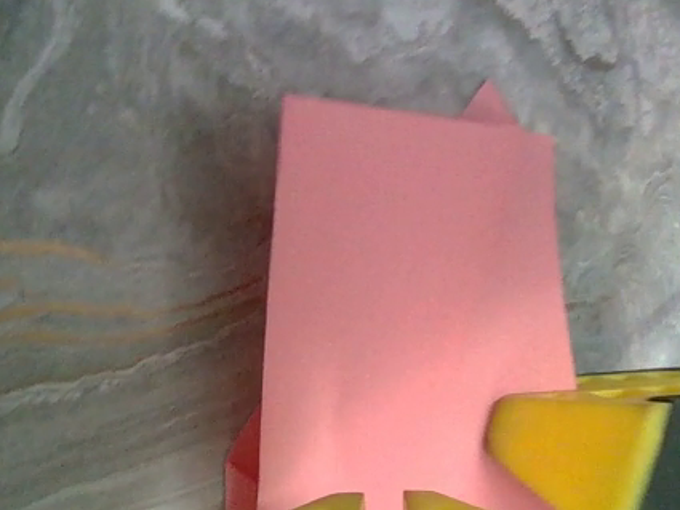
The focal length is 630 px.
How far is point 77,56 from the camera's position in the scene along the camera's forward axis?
82 mm

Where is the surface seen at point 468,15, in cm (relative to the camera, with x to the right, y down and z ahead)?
(2.8, -5.2, 13.7)

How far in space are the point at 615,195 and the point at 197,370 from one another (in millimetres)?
158

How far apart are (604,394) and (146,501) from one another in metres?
0.11

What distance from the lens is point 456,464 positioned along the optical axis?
137 mm

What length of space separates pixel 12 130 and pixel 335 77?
54 millimetres

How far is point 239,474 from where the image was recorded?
10.6 cm

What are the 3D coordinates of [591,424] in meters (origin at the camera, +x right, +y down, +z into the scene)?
(0.053, 0.036, 0.128)

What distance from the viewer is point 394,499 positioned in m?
0.12

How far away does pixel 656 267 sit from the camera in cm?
24.3

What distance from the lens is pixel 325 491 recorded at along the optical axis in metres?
0.11

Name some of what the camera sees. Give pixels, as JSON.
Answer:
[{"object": "paper", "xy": [405, 322]}]

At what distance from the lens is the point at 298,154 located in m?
0.10

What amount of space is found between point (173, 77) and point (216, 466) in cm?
6.2

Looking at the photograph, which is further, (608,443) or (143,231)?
(608,443)

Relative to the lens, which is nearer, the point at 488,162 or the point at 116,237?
the point at 116,237

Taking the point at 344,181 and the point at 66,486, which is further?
the point at 344,181

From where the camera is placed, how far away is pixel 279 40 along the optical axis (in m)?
0.10
